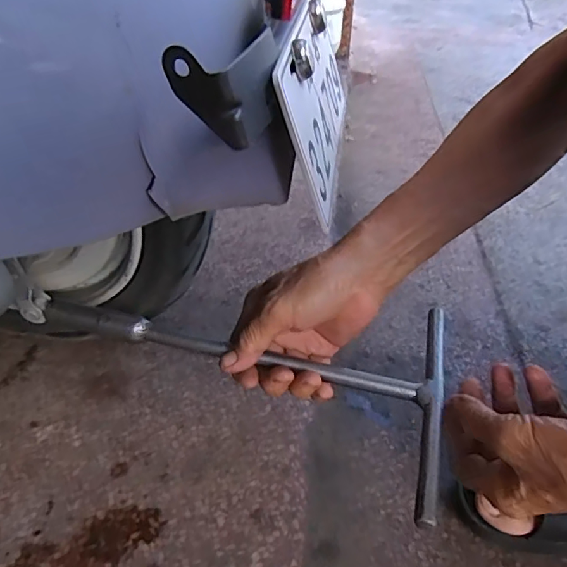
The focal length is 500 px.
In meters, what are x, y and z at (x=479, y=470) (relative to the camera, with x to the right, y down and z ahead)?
(0.128, 0.122, 0.324)

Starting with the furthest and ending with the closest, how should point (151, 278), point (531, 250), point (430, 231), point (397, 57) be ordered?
point (397, 57), point (531, 250), point (151, 278), point (430, 231)

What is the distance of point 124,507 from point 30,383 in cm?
15.5

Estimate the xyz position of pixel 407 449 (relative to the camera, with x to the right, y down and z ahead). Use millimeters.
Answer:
(104, 139, 416)

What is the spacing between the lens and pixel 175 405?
0.417m

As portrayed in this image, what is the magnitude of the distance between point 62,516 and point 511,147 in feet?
1.299

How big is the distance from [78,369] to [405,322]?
332 mm

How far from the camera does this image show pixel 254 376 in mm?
351

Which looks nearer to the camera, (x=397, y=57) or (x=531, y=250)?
(x=531, y=250)

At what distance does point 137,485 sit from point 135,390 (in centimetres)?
9.0

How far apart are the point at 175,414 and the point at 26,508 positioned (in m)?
0.121

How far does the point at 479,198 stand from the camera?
0.346m

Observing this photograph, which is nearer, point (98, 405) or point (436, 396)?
point (436, 396)

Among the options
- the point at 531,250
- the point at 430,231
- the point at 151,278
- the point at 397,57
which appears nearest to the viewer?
the point at 430,231

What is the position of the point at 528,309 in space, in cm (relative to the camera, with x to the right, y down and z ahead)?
(28.1, 3.0, 56.9)

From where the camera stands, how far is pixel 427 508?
0.278 m

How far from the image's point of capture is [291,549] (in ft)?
1.086

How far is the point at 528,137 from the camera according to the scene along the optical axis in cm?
33.7

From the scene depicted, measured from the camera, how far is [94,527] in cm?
33.5

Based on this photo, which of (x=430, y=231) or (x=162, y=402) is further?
(x=162, y=402)

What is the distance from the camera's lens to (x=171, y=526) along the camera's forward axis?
1.102 feet

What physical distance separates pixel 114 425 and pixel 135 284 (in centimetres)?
11.6

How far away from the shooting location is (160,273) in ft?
1.302
